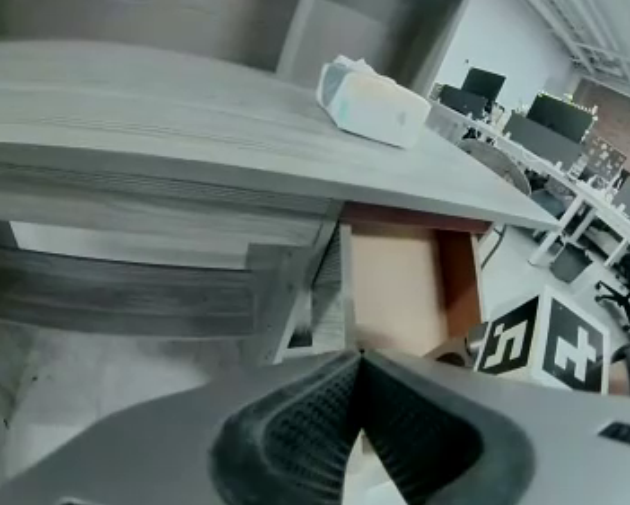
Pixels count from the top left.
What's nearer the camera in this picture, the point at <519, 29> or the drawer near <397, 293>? Looks like the drawer near <397, 293>.
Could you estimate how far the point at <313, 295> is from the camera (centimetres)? Its depth is about 26.6 cm.
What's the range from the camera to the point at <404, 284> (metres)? Roughly 0.307 m from the viewpoint.
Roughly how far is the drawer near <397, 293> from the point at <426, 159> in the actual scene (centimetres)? Close to 15.4 cm.
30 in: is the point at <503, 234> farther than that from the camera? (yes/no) yes
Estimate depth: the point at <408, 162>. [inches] Approximately 8.5 in.
